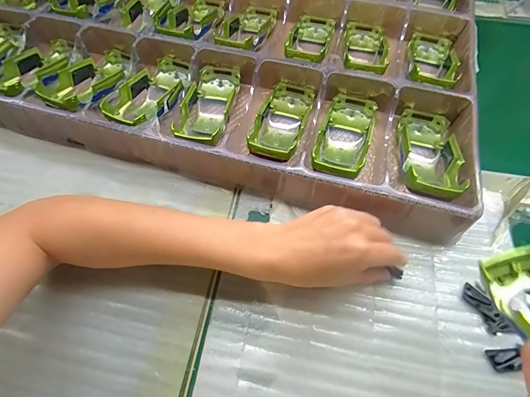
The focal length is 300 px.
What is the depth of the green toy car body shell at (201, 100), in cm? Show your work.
Edges: (220, 67), (192, 141)
Physical size ≈ 9.4 cm
Size in pixels = sqrt((220 - 192)^2 + (141 - 67)^2) = 79 px
Distance = focal length * physical size / size in pixels = 300 * 9.4 / 79 = 35.7 cm
